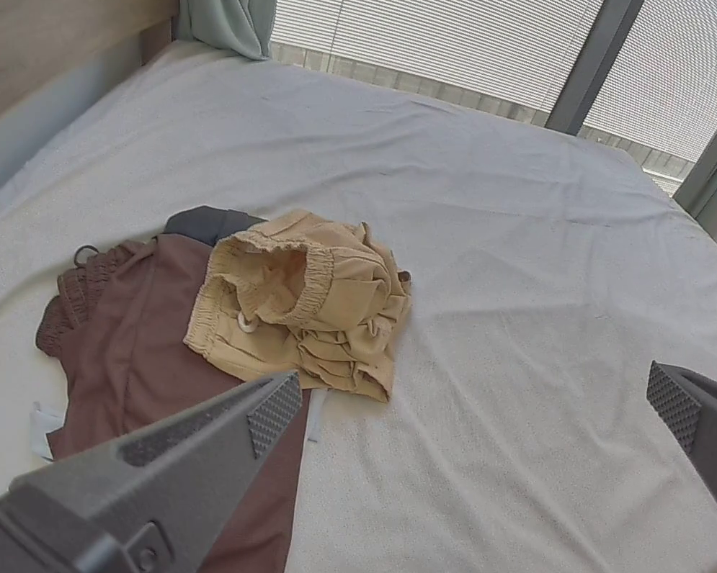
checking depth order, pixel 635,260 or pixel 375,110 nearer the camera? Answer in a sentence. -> Pixel 635,260 is in front.
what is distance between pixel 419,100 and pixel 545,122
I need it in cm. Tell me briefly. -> Best guess: 70.8cm.
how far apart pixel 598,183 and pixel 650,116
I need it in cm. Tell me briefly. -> Roughly 76.5cm.
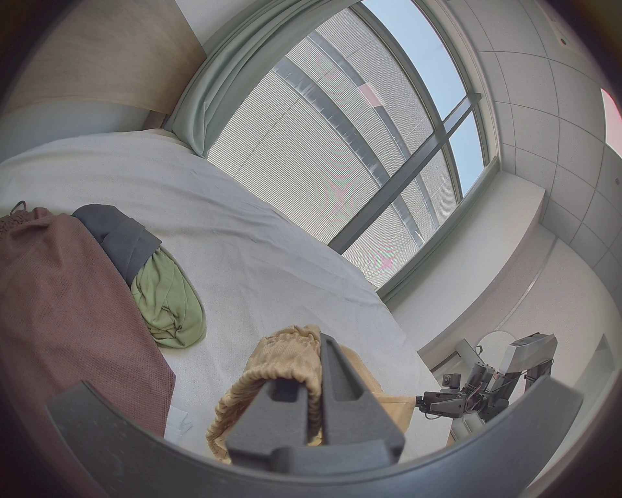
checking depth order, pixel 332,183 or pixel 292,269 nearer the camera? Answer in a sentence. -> Pixel 292,269 is in front.
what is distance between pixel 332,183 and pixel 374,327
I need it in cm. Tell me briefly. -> Best guess: 106.7cm.
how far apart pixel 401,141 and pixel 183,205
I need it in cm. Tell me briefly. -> Roughly 168.2cm.
